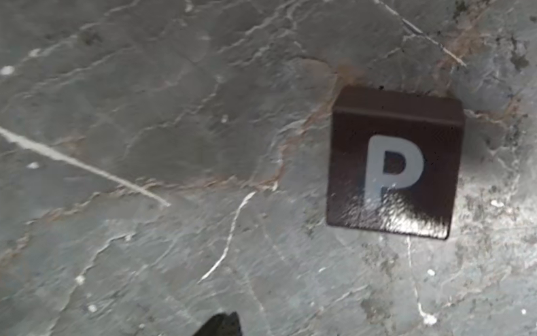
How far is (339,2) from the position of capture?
0.340 ft

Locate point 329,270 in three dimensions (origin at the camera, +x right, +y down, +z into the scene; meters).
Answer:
(0.018, 0.027, 0.137)

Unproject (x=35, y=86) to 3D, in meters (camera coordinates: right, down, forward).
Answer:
(-0.056, -0.021, 0.139)

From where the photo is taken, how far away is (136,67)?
12.8 cm

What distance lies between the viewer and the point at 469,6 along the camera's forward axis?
94 millimetres

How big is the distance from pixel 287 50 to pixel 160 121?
0.129 ft

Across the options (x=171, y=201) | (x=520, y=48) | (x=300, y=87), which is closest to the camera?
(x=520, y=48)

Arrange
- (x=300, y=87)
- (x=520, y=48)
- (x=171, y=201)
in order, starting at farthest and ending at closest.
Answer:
(x=171, y=201) > (x=300, y=87) > (x=520, y=48)

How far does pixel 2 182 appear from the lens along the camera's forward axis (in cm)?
15.7

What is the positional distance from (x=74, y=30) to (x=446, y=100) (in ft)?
0.306

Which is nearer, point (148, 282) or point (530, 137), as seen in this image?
point (530, 137)

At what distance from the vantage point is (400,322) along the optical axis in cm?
13.8

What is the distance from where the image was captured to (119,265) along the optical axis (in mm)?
158

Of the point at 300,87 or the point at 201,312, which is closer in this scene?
the point at 300,87

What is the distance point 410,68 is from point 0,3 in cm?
10.1

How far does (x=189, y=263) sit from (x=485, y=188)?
3.43 inches

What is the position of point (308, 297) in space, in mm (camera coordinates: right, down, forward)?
(13, 35, 144)

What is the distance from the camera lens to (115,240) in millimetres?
154

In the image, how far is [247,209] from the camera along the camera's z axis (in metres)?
0.136

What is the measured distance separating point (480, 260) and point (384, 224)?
0.036 meters

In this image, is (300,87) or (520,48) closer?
(520,48)

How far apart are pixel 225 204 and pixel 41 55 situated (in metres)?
0.057

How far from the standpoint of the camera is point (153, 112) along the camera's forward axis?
0.433 feet
